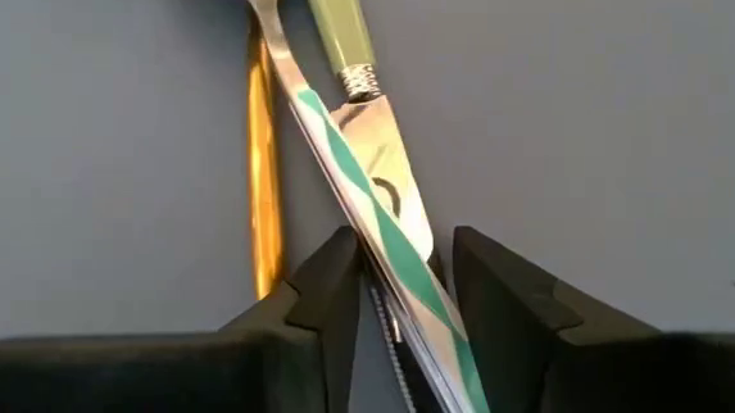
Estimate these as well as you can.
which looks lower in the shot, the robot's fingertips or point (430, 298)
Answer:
point (430, 298)
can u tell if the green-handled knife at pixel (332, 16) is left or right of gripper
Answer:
left
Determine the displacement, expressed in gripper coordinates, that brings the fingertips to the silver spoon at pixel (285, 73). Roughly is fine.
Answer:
0.03m to the left, 0.04m up, 0.02m forward
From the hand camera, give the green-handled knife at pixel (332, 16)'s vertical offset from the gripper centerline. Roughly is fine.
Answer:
0.06m up
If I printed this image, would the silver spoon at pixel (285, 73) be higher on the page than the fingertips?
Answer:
yes
